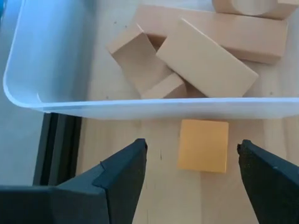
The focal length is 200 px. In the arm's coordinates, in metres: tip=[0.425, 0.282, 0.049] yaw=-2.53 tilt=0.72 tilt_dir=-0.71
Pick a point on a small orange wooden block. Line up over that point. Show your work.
Small orange wooden block: at (204, 145)
Where the gripper would land: (196, 153)
Error right in the picture ≈ 0.005 m
Error up in the picture ≈ 0.005 m
Picture right, in the arm's axes = (cos(yaw), sin(yaw)) = (cos(-2.53), sin(-2.53)) = (-0.819, -0.574)
Picture up, in the arm's axes = (-sin(yaw), cos(yaw)) = (0.574, -0.819)
Move = error right × picture right + error up × picture up = 0.005 × (-0.819, -0.574) + 0.005 × (0.574, -0.819) = (-0.001, -0.007) m
Goal = tip + move = (0.425, 0.282) + (-0.001, -0.007) = (0.424, 0.275) m
Distance to move = √((-0.001)² + (-0.007)²) = 0.007 m
Lined up before the move (within 0.02 m)? 0.007 < 0.02, so yes
